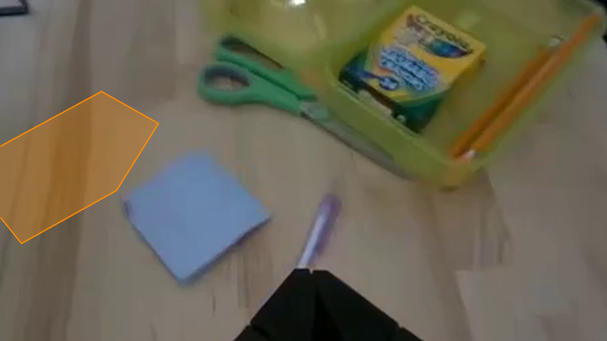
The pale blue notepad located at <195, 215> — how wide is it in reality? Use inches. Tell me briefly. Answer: Probably around 3.0 inches.
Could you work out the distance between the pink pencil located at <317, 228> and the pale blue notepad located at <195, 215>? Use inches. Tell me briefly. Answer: 3.3 inches
